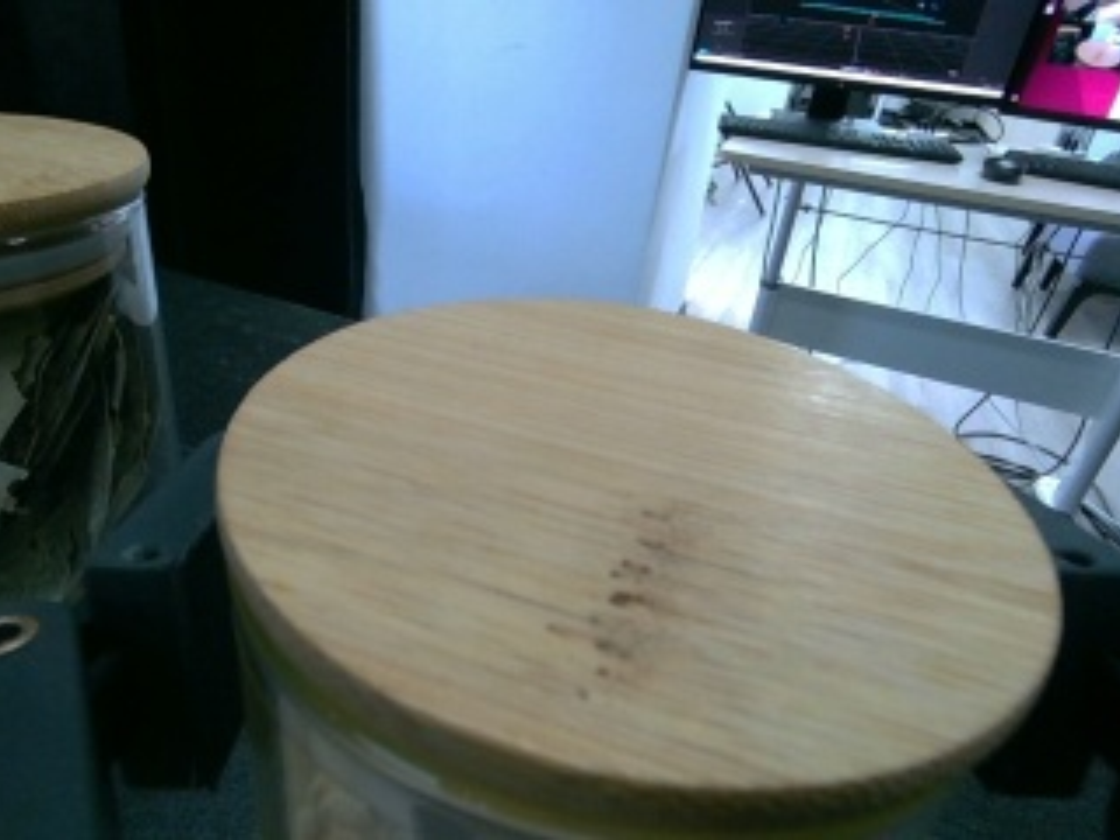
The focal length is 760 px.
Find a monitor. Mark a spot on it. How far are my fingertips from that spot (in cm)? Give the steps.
Where the fingertips would meet: at (558, 462), depth: about 11.2 cm
Monitor: at (911, 47), depth: about 146.4 cm
Forward = object depth - fingertip depth = 146.4 - 11.2 = 135.2 cm
Right of the fingertips: about 79.4 cm
Down from the fingertips: about -72.6 cm
Total distance = sqrt(forward^2 + right^2 + down^2) = sqrt(135.2^2 + 79.4^2 + (-72.6)^2) = 172.8 cm
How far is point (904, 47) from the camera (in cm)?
146.6
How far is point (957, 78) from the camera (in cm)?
146.9
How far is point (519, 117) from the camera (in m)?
1.670
